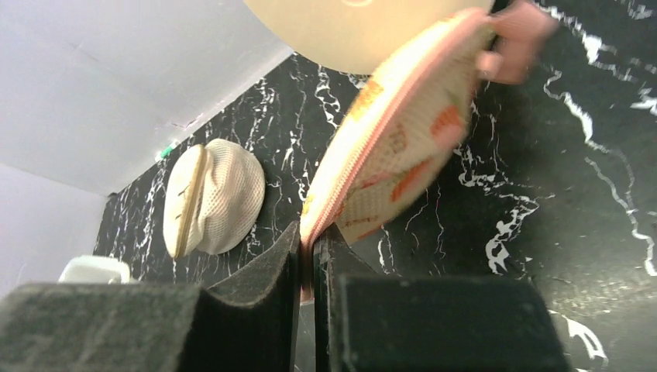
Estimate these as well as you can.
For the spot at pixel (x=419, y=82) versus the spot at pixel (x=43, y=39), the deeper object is the spot at pixel (x=43, y=39).
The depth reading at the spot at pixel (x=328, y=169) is 126 mm.
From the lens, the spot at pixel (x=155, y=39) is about 572 mm away.
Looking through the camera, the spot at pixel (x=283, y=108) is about 534 mm away.
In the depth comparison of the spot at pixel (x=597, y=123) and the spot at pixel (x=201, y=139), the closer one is the spot at pixel (x=597, y=123).
